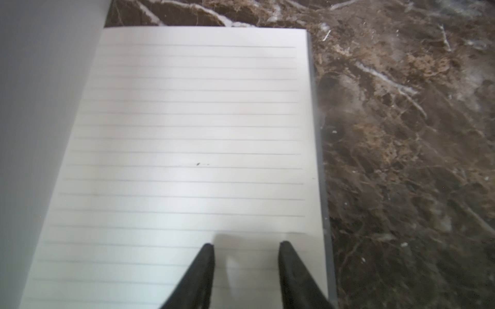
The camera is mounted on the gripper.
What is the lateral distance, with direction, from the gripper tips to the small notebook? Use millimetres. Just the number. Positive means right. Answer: -38
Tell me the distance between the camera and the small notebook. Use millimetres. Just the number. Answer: 116
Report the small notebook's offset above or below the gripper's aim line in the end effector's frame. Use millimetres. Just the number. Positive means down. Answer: -29
